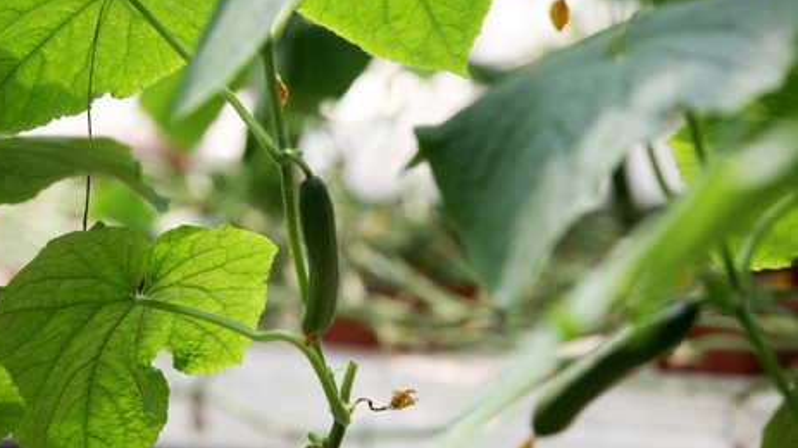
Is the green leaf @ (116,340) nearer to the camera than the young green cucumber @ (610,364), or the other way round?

The young green cucumber

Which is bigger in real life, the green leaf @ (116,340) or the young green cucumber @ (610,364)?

The green leaf

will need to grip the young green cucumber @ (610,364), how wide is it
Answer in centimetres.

1.9 centimetres

